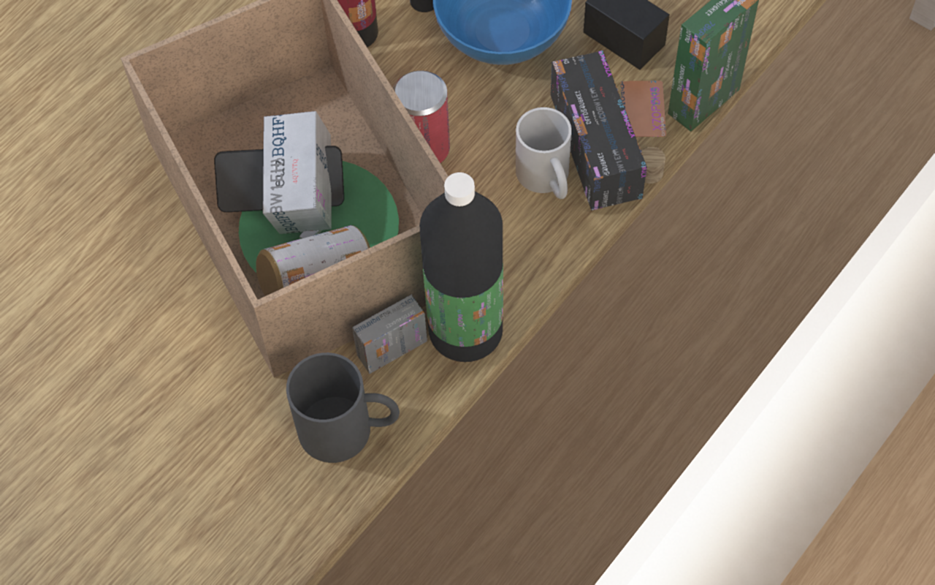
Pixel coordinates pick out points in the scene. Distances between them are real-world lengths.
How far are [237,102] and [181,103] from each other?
0.083 m

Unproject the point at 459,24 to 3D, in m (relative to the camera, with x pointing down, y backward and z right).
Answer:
(-0.350, -2.085, -0.011)

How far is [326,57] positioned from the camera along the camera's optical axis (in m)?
2.052

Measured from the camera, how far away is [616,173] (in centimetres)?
189.9

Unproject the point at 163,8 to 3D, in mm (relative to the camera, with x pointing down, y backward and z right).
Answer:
(-378, -2124, -405)

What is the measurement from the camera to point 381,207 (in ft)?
6.383

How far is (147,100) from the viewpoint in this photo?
184.2cm

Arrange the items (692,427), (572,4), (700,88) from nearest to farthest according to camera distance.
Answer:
1. (700,88)
2. (572,4)
3. (692,427)

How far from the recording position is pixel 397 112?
6.036 feet

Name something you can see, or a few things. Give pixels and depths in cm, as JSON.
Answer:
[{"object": "bottle", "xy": [463, 270], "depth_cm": 167.4}, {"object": "cylinder", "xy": [654, 164], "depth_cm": 194.8}]

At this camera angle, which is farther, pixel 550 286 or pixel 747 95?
pixel 747 95

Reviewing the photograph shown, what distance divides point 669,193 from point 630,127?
3.768 ft

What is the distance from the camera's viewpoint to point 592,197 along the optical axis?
1930mm

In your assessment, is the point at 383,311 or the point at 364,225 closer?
the point at 383,311

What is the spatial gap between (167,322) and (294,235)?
0.185 meters

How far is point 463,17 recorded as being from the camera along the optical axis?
6.869ft

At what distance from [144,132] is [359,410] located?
0.532 m

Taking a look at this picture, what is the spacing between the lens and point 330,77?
6.757 ft
